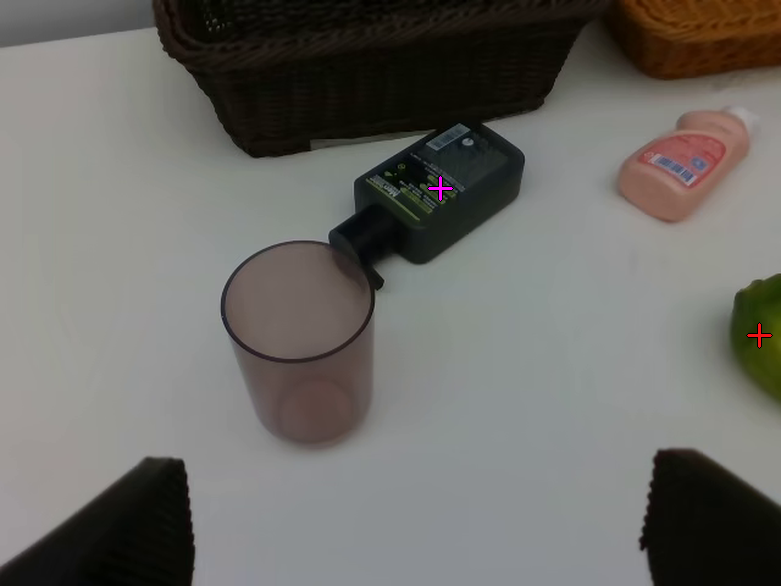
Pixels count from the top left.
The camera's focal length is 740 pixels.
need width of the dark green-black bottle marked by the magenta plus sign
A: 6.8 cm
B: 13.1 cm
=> A
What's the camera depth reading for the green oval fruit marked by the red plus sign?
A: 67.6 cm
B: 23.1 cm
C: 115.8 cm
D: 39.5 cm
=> D
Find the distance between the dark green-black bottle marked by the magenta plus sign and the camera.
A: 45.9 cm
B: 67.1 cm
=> A
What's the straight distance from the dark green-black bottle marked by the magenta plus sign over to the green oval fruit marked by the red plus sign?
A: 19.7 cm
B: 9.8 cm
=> A
